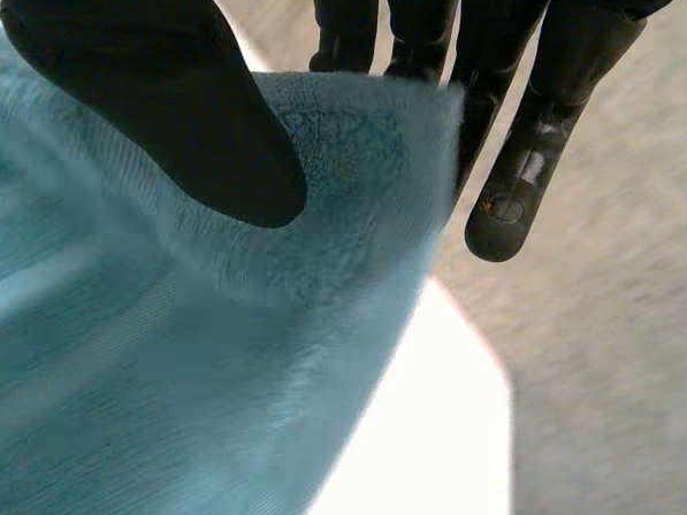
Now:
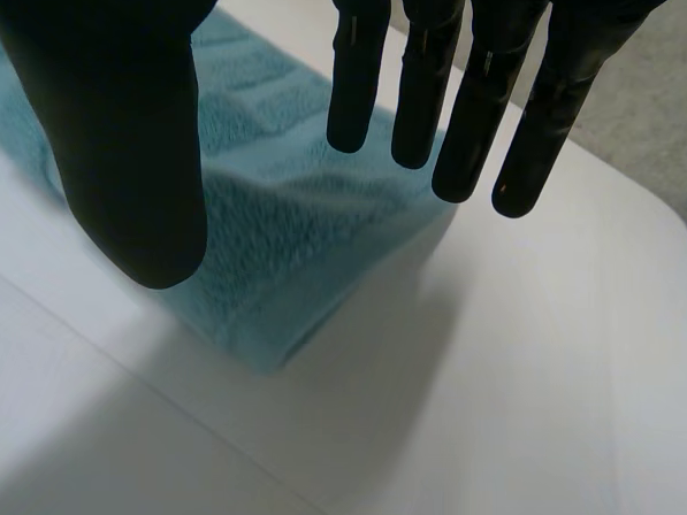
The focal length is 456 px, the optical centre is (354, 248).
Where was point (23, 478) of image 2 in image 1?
out of view
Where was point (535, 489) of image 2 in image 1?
out of view
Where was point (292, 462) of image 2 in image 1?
out of view
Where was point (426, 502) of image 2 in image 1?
out of view
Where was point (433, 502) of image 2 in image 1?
out of view
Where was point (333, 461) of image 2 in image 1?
out of view
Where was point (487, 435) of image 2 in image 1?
out of view
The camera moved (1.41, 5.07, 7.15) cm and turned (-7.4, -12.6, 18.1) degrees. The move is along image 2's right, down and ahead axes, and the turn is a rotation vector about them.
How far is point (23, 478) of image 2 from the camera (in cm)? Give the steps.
In image 1: out of view, so can't triangulate
Estimated depth ≈ 10.4 cm
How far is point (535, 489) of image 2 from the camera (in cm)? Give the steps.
In image 1: out of view, so can't triangulate
Estimated depth ≈ 16.5 cm
